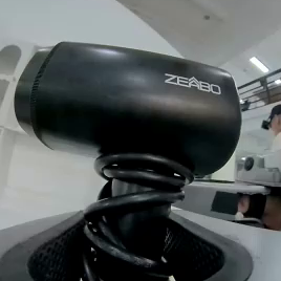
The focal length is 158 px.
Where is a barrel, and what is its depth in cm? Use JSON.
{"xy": [127, 106], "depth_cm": 8.4}
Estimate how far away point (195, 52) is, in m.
3.904
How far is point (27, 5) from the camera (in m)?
1.216
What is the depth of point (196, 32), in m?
3.840
